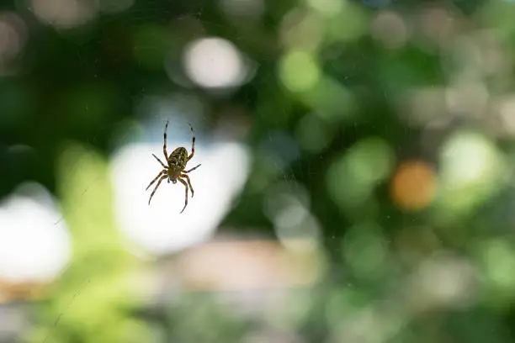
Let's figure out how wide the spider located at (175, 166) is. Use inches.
0.6 in
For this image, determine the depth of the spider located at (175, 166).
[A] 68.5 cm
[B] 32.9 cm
[B] 32.9 cm
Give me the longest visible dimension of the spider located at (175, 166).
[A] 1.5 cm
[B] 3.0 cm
[B] 3.0 cm
